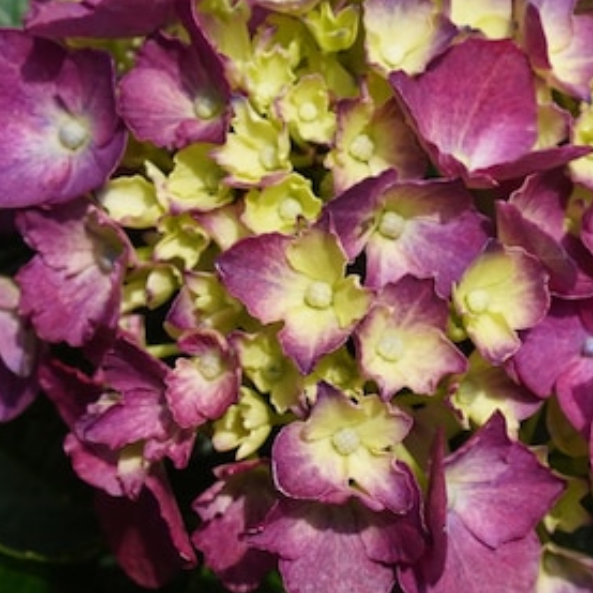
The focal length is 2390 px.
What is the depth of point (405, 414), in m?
0.28
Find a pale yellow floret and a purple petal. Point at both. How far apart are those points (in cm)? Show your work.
Pale yellow floret: at (497, 300), depth ≈ 28.6 cm
Purple petal: at (37, 120), depth ≈ 29.9 cm
Difference in the image plane ≈ 6.2 cm
Depth difference = 29.9 − 28.6 = 1.3 cm
Straight-line distance = √(difference in the image plane² + depth difference²) = √(6.2² + 1.3²) = 6.3 cm
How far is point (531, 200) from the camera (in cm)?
29.1
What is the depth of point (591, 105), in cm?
29.9
